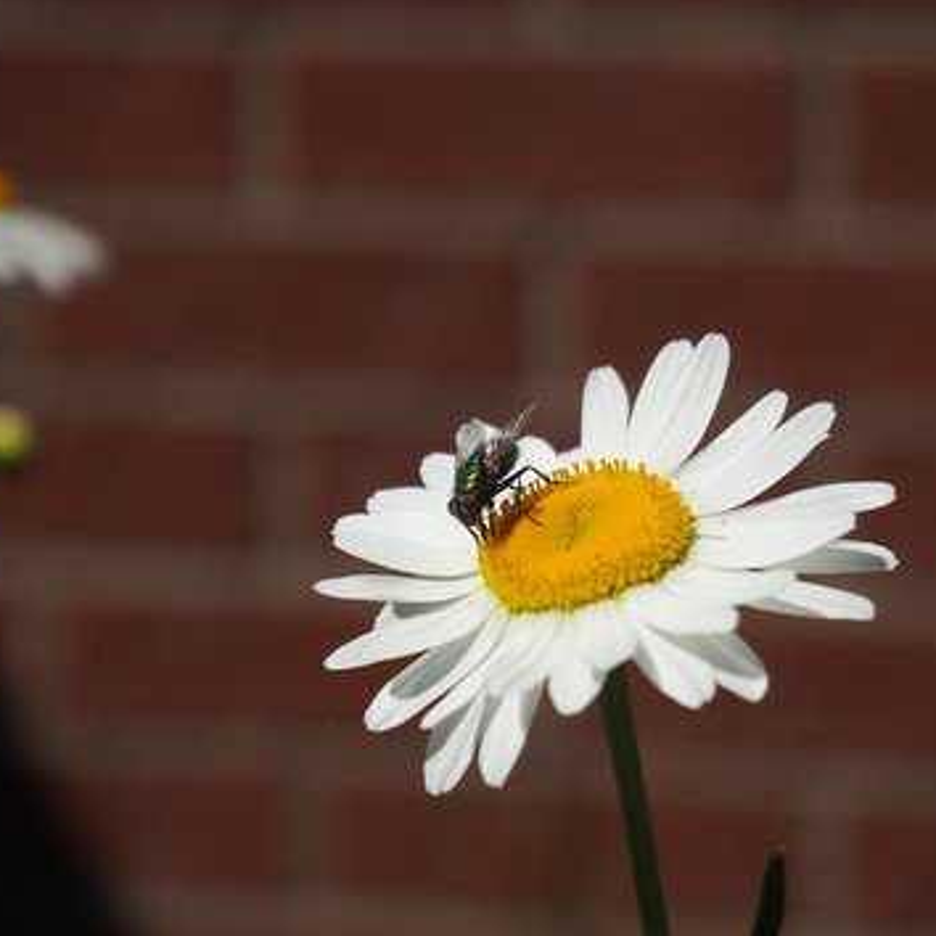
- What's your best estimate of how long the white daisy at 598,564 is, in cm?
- Estimated 5.2 centimetres.
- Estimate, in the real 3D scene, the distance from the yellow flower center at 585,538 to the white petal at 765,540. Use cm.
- Roughly 2.0 centimetres.
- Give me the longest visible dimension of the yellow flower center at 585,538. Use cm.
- 1.9 centimetres or so.
